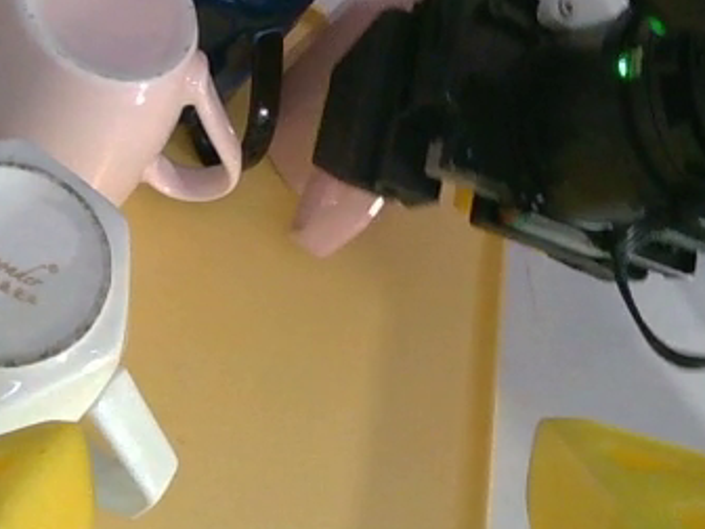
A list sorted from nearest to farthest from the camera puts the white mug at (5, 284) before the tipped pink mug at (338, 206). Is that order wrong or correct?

Correct.

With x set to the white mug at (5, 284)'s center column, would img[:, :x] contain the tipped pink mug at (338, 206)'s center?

No.

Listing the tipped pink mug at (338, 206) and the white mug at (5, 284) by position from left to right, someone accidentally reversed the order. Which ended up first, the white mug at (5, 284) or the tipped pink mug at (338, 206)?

The tipped pink mug.

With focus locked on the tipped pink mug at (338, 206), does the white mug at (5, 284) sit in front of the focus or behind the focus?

In front of the focus.

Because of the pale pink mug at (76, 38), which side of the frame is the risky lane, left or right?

Left.

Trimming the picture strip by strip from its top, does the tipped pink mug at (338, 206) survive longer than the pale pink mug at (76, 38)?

Yes.

